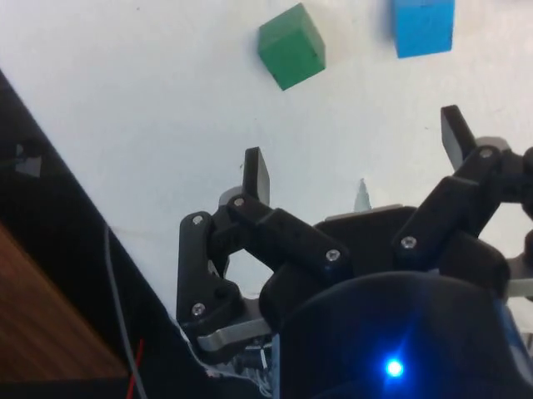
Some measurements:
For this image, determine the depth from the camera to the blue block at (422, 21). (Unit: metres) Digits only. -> 0.446
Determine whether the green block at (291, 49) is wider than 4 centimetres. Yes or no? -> Yes
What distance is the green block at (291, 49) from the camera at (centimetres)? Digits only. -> 47.0
